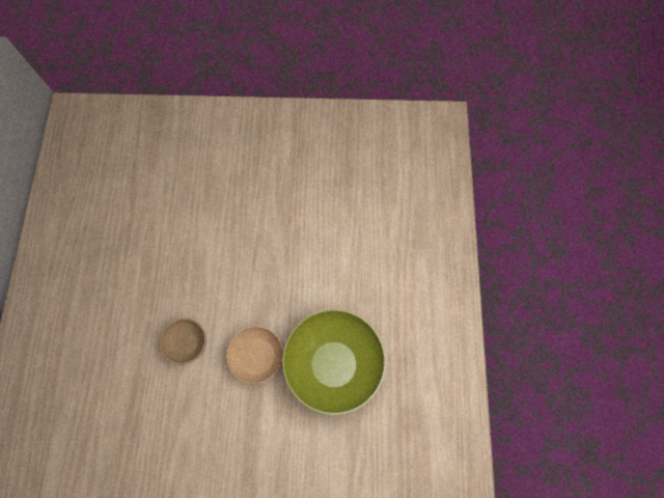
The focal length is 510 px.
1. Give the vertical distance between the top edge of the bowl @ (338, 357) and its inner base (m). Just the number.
0.070
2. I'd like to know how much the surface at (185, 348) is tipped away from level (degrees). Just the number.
2
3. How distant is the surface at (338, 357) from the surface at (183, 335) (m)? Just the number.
0.299
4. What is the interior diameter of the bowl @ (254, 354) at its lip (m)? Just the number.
0.099
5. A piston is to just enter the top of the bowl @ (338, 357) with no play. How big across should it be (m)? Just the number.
0.175
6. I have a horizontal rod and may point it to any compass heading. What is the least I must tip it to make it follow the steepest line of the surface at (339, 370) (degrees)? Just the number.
0
